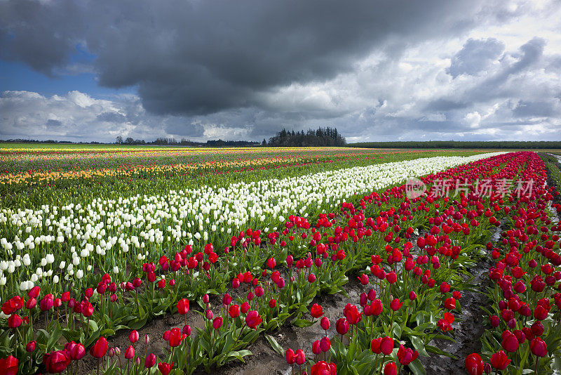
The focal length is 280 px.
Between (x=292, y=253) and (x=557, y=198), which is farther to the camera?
(x=557, y=198)

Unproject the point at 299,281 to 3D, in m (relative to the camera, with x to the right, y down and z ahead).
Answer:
(0.28, 1.41, 4.17)

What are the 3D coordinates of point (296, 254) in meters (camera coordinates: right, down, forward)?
(0.34, 1.38, 5.71)

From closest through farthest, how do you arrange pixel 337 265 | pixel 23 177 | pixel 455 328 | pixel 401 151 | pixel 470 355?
pixel 470 355 → pixel 455 328 → pixel 337 265 → pixel 23 177 → pixel 401 151

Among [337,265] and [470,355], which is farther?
[337,265]

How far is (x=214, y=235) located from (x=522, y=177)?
16.0 m

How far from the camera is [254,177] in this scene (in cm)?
1616

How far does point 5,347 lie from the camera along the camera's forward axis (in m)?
2.75

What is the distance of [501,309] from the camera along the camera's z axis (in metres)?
3.12

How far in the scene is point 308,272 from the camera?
195 inches

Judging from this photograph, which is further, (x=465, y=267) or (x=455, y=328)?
(x=465, y=267)

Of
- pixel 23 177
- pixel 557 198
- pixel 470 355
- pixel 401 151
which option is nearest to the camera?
pixel 470 355

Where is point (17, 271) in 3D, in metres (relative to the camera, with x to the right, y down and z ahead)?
(-3.94, 1.26, 4.16)

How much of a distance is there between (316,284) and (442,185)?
9.67 metres

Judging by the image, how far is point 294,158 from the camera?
33.2 metres

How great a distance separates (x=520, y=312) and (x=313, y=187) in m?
8.84

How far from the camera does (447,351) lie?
3.22 metres

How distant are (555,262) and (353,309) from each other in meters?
3.34

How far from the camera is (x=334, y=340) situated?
10.7 ft

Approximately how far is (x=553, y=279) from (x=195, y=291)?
15.1 feet

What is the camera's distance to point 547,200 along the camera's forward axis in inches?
323

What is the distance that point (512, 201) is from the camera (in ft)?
34.9

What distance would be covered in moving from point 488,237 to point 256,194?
709 cm
